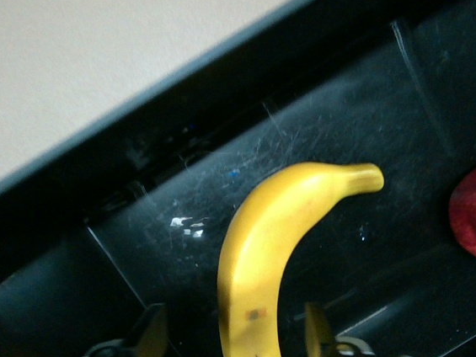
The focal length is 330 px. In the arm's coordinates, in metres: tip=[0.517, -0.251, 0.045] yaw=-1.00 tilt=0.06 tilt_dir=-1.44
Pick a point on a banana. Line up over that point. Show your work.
Banana: at (263, 266)
Where the gripper would land: (236, 317)
Error right in the picture ≈ 0.014 m
Error up in the picture ≈ 0.025 m
Picture right, in the arm's axes = (cos(yaw), sin(yaw)) = (cos(-1.00), sin(-1.00)) = (0.540, -0.841)
Picture up, in the arm's axes = (-sin(yaw), cos(yaw)) = (0.841, 0.540)
Move = error right × picture right + error up × picture up = 0.014 × (0.540, -0.841) + 0.025 × (0.841, 0.540) = (0.029, 0.002) m
Target = tip + move = (0.517, -0.251) + (0.029, 0.002) = (0.546, -0.249) m
Distance to move = √(0.029² + 0.002²) = 0.029 m
Lined up before the move (within 0.02 m)? 0.029 ≥ 0.02, so no
